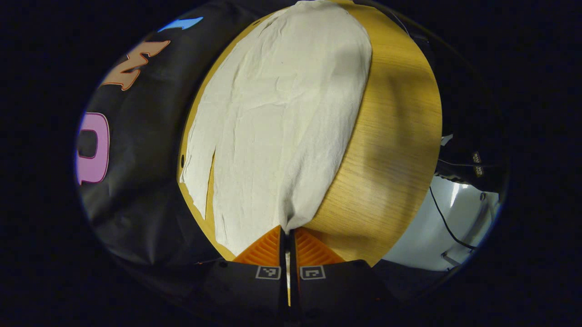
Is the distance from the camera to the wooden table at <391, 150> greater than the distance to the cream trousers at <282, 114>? nope
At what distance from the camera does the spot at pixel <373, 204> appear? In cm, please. 9.2
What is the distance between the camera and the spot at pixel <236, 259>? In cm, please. 7.2
